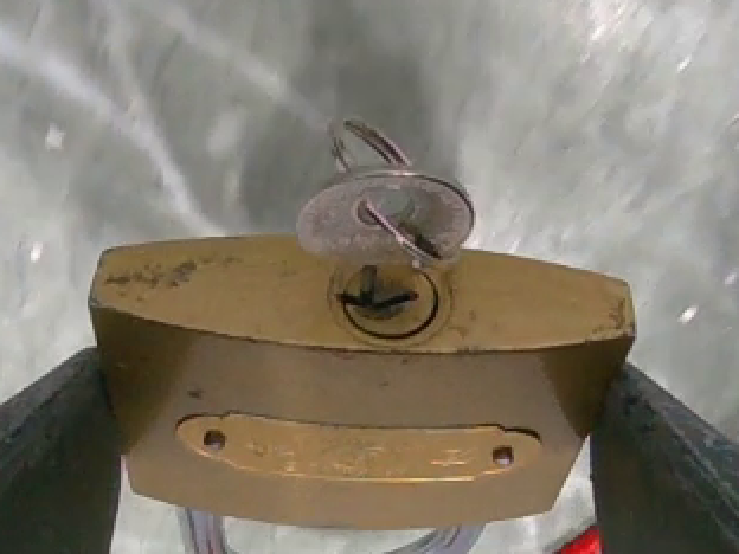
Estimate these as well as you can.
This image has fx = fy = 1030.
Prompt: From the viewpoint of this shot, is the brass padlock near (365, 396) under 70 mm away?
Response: No

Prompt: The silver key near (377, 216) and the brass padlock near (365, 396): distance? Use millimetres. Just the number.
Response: 22

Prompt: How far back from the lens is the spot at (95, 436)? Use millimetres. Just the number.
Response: 128

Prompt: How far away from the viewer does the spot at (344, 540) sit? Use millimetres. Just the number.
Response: 231

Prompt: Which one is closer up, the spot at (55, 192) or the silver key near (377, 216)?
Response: silver key near (377, 216)

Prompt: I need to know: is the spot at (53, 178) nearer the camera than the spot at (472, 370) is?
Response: No

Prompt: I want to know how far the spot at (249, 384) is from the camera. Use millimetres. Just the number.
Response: 127

